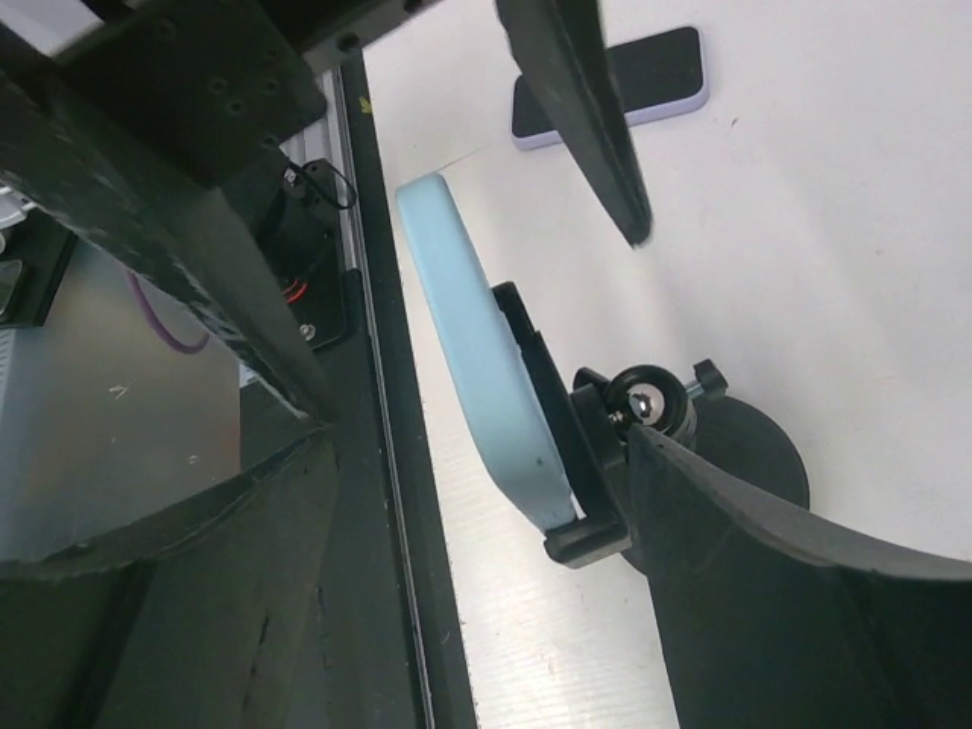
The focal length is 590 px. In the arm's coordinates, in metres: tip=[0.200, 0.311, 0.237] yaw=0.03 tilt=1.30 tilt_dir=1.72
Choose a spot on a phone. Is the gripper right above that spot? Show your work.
Phone: pixel (659, 69)
Spot straight below the gripper: (636, 542)
Gap right in the image ≈ 0.051 m
Gap up in the image ≈ 0.335 m
Image right, in the arm's axes = (cos(yaw), sin(yaw)) = (cos(0.03), sin(0.03)) = (1.000, 0.030)
Image up, in the arm's axes = (-sin(yaw), cos(yaw)) = (-0.030, 1.000)
Move = gap right · image right + gap up · image up = 0.051 · (1.000, 0.030) + 0.335 · (-0.030, 1.000) = (0.041, 0.337) m
New position = tip + move = (0.200, 0.311) + (0.041, 0.337) = (0.241, 0.648) m
Distance to move = √(0.041² + 0.337²) = 0.339 m
Lined up (within 0.02 m)? 0.339 ≥ 0.02, so no
